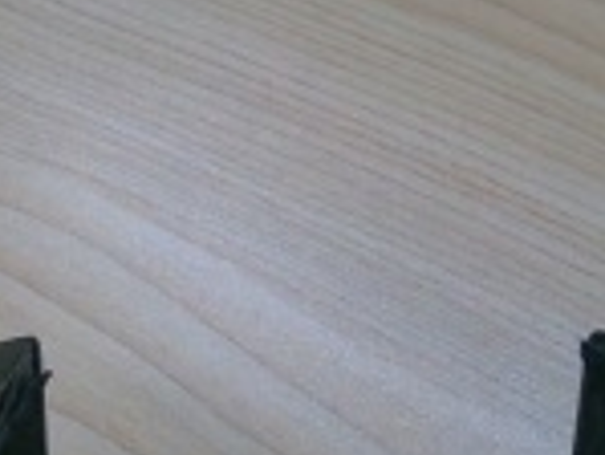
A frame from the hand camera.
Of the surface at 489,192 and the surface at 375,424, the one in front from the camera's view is the surface at 375,424.
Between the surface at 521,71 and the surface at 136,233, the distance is 8.8 centimeters.
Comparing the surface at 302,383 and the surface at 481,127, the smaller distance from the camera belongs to the surface at 302,383.
